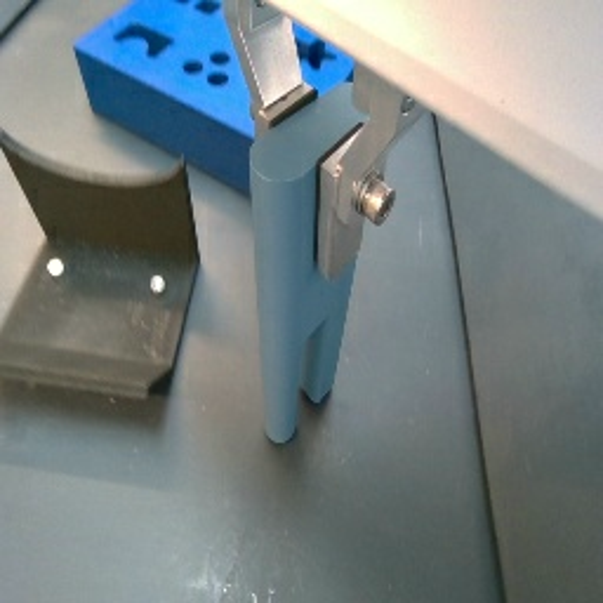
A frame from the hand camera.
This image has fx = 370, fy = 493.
| depth to point column 52, row 330 | 0.248 m |
| depth to point column 486, row 229 | 0.294 m |
| depth to point column 550, row 401 | 0.215 m |
| depth to point column 194, row 203 | 0.321 m |
| depth to point column 406, row 420 | 0.245 m |
